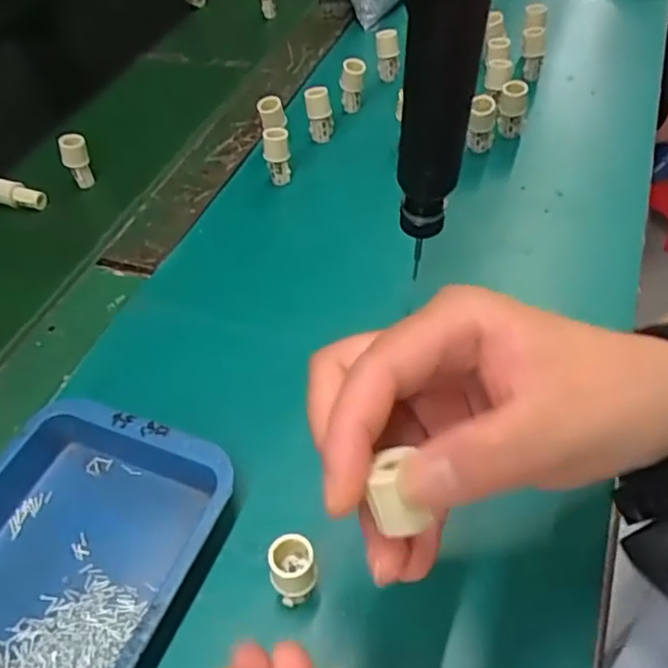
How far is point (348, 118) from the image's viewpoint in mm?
560

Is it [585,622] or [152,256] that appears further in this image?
[152,256]

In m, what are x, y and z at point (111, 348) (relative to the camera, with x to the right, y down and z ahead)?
(-0.139, 0.009, 0.407)

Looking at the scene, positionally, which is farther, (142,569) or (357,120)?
(357,120)

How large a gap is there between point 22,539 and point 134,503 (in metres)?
0.056

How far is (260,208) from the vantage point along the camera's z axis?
0.494 metres

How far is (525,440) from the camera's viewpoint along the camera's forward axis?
0.570 feet

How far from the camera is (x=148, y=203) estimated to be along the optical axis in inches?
19.49

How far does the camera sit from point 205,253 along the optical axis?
1.519 feet

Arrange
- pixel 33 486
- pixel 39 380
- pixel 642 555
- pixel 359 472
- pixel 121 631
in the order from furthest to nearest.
pixel 39 380 > pixel 33 486 > pixel 121 631 > pixel 642 555 > pixel 359 472

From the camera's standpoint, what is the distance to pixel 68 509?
1.089 ft

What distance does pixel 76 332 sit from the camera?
0.417 m

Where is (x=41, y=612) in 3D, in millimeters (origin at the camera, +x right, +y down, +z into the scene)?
(-133, 126, 297)

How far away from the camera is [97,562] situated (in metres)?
0.312

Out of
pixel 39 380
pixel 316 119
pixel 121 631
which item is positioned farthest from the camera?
pixel 316 119

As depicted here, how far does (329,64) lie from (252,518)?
45.4 cm

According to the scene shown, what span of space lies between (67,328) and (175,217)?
115 millimetres

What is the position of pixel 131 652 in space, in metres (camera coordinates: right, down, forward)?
(-0.082, 0.129, 0.266)

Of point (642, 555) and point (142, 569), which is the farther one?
point (142, 569)

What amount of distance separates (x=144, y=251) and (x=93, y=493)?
18.6 cm

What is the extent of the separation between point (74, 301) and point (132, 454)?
0.446ft

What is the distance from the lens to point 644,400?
0.671ft
